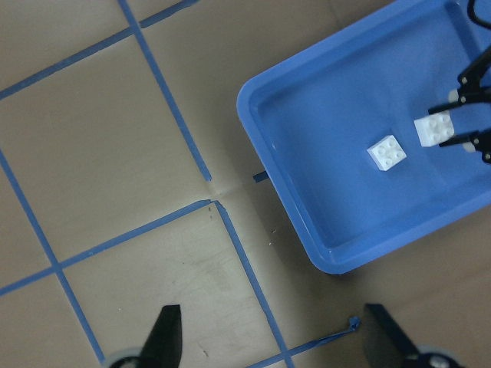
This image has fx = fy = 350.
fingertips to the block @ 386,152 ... 35cm
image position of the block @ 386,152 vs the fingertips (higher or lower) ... higher
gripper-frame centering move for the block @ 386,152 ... 16cm to the right, then 7cm up
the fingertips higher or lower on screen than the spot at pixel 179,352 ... higher
